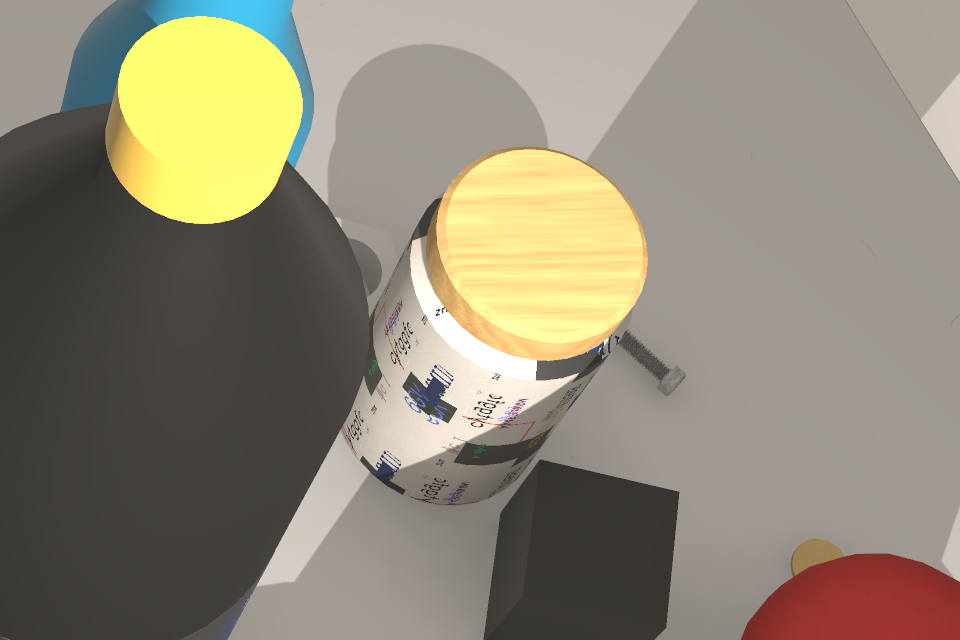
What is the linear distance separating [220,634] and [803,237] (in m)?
0.314

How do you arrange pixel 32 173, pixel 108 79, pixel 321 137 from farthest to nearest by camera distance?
pixel 321 137, pixel 108 79, pixel 32 173

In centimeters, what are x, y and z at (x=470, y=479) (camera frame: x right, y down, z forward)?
(-0.3, 4.5, 69.6)

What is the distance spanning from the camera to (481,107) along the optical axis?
0.784 m

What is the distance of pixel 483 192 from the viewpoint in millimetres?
633

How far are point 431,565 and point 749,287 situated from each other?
14.7 cm

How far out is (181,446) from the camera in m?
0.436

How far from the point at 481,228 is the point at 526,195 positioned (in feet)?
0.055

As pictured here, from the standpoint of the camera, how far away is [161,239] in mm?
407

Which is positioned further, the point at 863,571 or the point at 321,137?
the point at 321,137

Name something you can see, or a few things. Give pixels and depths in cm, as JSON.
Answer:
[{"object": "bottle", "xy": [165, 343], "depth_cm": 42.1}, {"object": "jar", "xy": [495, 323], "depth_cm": 61.9}]

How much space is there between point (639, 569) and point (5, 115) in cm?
23.5

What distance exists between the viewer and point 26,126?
466 mm

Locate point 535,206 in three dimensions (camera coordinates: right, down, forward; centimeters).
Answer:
(1.4, -2.9, 63.5)

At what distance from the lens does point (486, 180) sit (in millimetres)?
635

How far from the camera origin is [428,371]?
650mm

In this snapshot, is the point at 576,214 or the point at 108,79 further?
the point at 576,214

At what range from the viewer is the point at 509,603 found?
0.682m
